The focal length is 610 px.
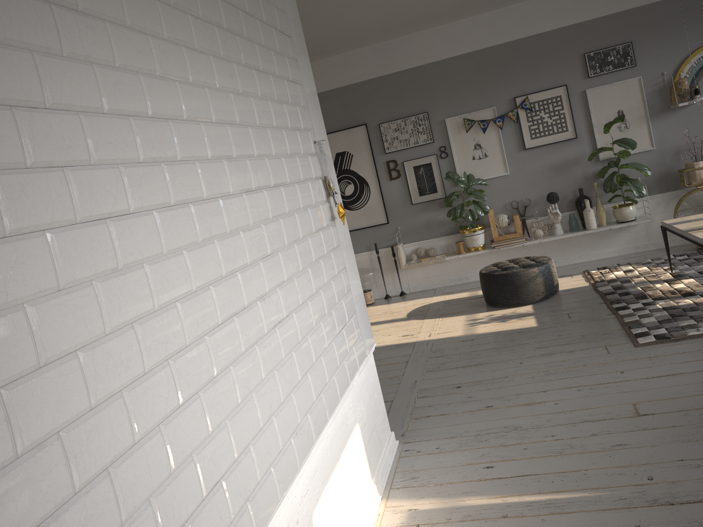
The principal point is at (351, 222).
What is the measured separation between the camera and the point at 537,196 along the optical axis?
22.9 ft

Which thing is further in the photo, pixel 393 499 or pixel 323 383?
pixel 393 499

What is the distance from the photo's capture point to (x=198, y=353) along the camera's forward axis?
5.21 feet

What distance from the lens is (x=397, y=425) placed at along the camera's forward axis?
12.1ft

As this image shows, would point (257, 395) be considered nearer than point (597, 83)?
Yes

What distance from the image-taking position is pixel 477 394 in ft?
12.7

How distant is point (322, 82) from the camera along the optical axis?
737cm

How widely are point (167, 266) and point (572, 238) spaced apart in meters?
6.19

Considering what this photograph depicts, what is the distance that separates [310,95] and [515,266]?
11.1ft

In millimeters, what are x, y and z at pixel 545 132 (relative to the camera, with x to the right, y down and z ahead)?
(2189, -1008, 6855)

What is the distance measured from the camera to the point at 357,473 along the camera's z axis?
2.71 meters

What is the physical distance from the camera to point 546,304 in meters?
5.55

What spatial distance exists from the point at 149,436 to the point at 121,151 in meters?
0.65

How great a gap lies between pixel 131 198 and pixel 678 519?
2.27 metres

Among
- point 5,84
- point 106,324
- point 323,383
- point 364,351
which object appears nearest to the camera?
point 5,84

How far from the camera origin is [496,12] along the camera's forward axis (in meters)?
6.84

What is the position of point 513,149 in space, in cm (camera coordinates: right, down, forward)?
(186, -83, 698)

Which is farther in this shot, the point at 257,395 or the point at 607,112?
the point at 607,112

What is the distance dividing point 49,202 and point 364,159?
626 centimetres

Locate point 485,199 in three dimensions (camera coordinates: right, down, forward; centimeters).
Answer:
(148, -25, 673)

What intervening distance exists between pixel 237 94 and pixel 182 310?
958 millimetres

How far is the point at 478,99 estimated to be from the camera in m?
6.99

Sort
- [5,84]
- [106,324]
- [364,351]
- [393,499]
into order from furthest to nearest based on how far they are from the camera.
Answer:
[364,351] > [393,499] > [106,324] > [5,84]
